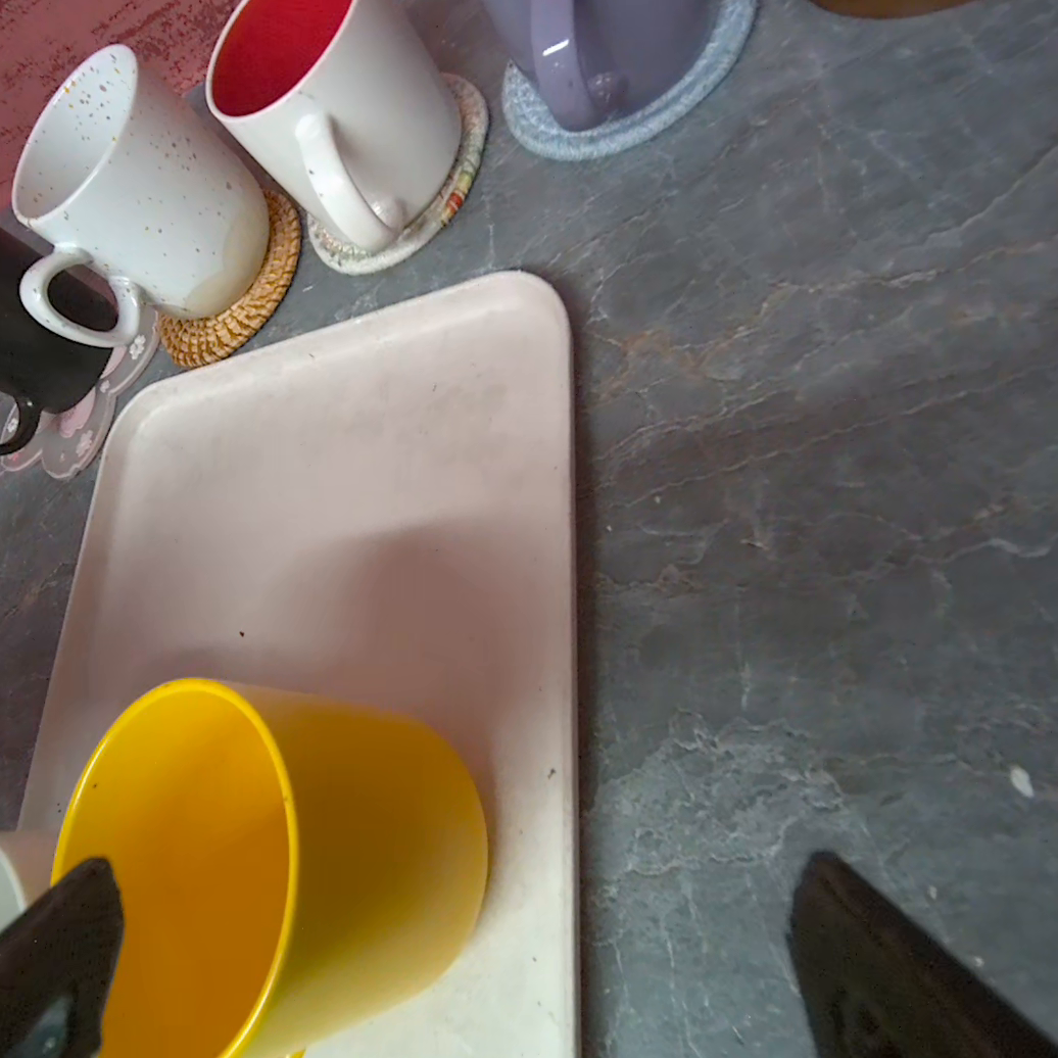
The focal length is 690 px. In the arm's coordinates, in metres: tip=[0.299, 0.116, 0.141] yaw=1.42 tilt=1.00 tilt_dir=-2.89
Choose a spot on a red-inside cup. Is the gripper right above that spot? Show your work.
Red-inside cup: at (290, 18)
Going straight down, the gripper lands at: (674, 867)
Error right in the picture ≈ -0.100 m
Error up in the picture ≈ 0.316 m
Picture right, in the arm's axes = (cos(yaw), sin(yaw)) = (cos(1.42), sin(1.42)) = (0.150, 0.989)
Picture up, in the arm's axes = (-sin(yaw), cos(yaw)) = (-0.989, 0.150)
Move = error right × picture right + error up × picture up = -0.100 × (0.150, 0.989) + 0.316 × (-0.989, 0.150) = (-0.328, -0.052) m
Goal = tip + move = (0.299, 0.116) + (-0.328, -0.052) = (-0.029, 0.064) m
Length of the move = √((-0.328)² + (-0.052)²) = 0.332 m
Lined up (within 0.02 m)? 0.332 ≥ 0.02, so no
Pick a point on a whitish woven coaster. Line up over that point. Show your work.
Whitish woven coaster: at (433, 223)
Going straight down, the gripper lands at: (674, 867)
Error right in the picture ≈ -0.070 m
Error up in the picture ≈ 0.249 m
Picture right, in the arm's axes = (cos(yaw), sin(yaw)) = (cos(1.42), sin(1.42)) = (0.150, 0.989)
Picture up, in the arm's axes = (-sin(yaw), cos(yaw)) = (-0.989, 0.150)
Move = error right × picture right + error up × picture up = -0.070 × (0.150, 0.989) + 0.249 × (-0.989, 0.150) = (-0.257, -0.032) m
Goal = tip + move = (0.299, 0.116) + (-0.257, -0.032) = (0.042, 0.084) m
Length of the move = √((-0.257)² + (-0.032)²) = 0.259 m
Lined up to begin with (within 0.02 m)? 0.259 ≥ 0.02, so no
